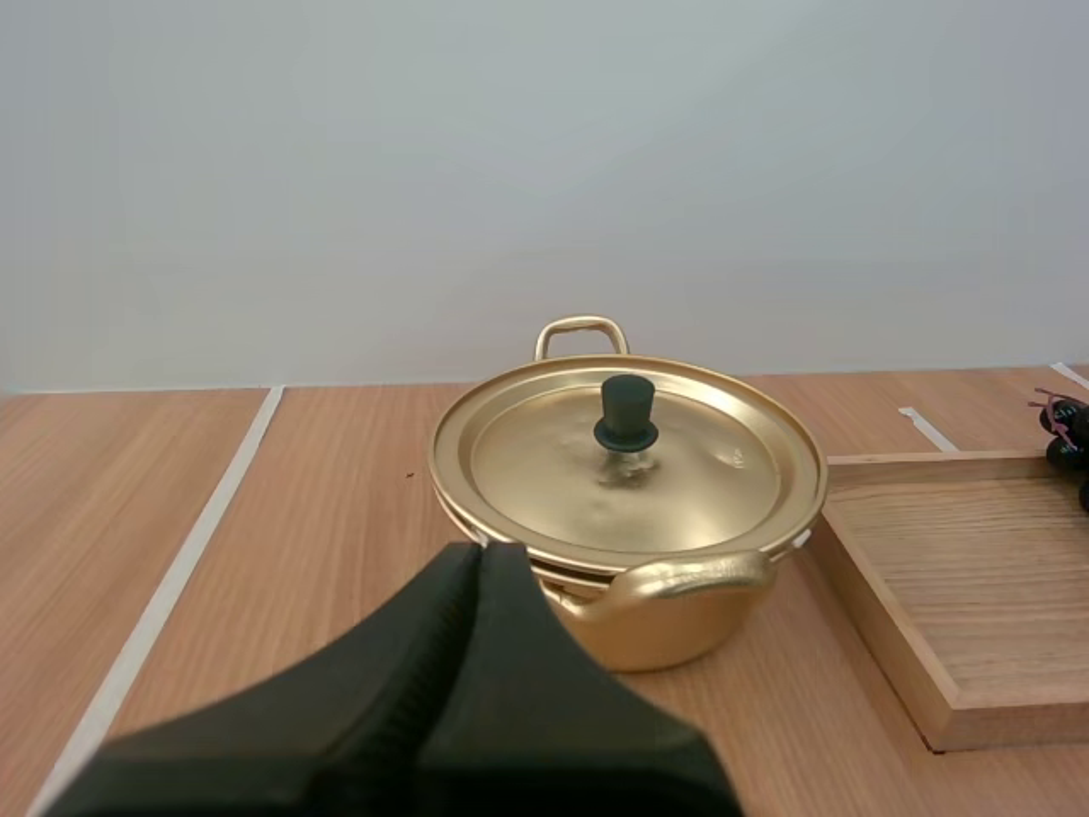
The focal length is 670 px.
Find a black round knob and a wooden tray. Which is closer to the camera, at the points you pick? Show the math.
Black round knob: pixel (625, 429), depth ~ 27.8 cm
Wooden tray: pixel (955, 554), depth ~ 32.5 cm
Depths: 27.8 < 32.5
Closer to the camera: black round knob
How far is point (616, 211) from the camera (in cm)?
43.9
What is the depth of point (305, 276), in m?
0.444
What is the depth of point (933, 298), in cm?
49.3
